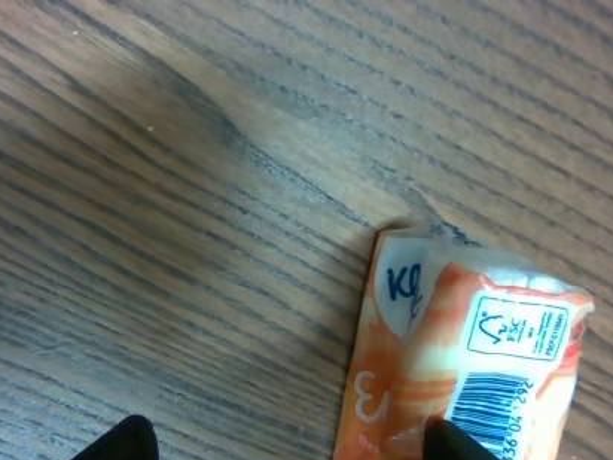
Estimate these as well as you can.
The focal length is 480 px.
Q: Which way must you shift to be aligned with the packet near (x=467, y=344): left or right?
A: Right, that's it.
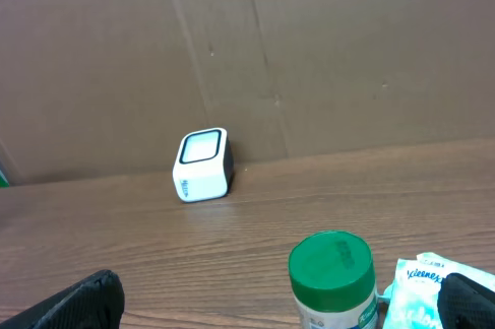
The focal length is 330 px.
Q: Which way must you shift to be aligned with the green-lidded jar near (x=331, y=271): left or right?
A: Right, that's it.
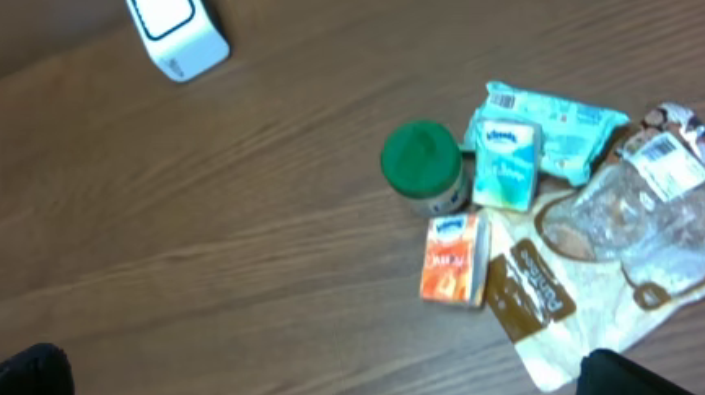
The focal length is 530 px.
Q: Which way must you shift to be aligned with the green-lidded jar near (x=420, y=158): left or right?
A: Right, that's it.
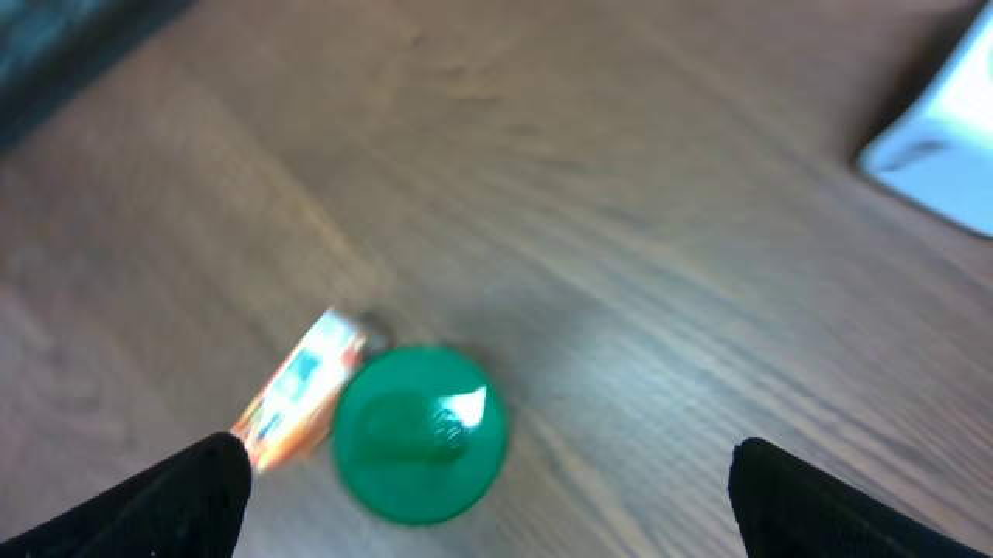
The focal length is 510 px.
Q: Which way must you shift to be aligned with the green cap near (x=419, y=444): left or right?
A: Left, that's it.
